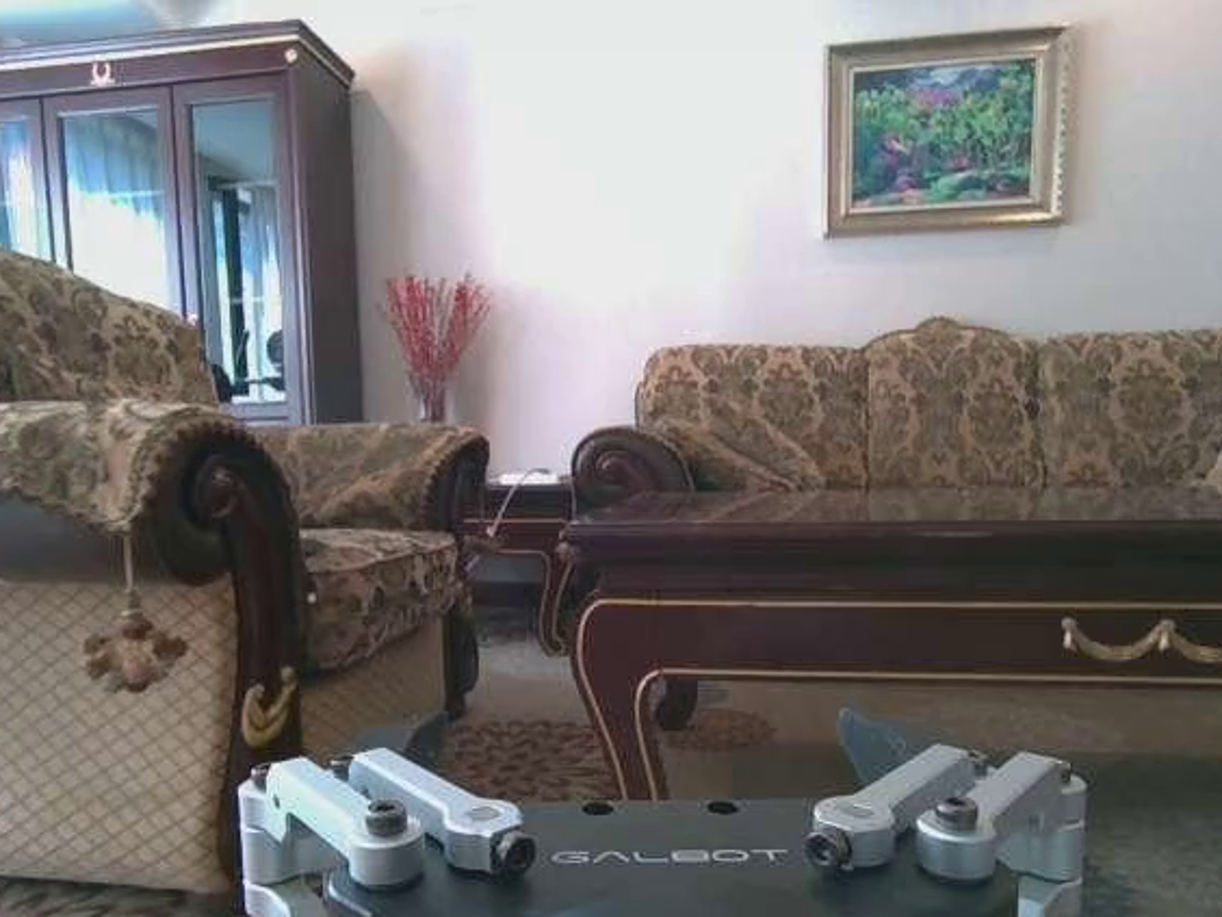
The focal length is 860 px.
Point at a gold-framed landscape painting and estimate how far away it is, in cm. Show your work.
Pixel: (945, 131)
Edges: (829, 138), (1067, 124)
Apparent span = √((1067 − 829)² + (138 − 124)²) = 238 px
True span ≈ 77.2 cm
Distance = focal length × true span ÷ apparent span = 860 × 77.2 ÷ 238 = 279.0 cm
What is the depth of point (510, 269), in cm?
320.0
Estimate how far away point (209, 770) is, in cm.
105.4
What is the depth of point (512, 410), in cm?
324.4
